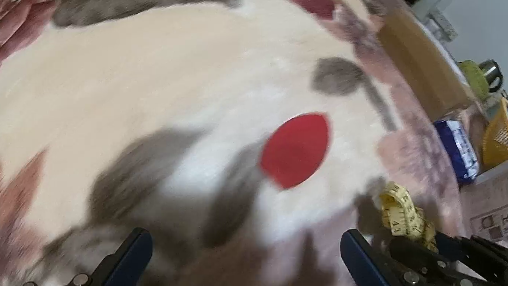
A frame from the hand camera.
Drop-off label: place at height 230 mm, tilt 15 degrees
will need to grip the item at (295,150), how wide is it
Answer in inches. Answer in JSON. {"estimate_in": 1.5}
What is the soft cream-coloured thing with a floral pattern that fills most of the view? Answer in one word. Blanket
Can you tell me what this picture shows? A flat red shape with pointed ends lies on a cream floral blanket, with dark gripper fingers at the bottom edge and some boxes and other items off to the right.
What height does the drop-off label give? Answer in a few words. 230 mm
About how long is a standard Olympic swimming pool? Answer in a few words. 50 metres
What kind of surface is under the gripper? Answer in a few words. A soft, flower-patterned blanket
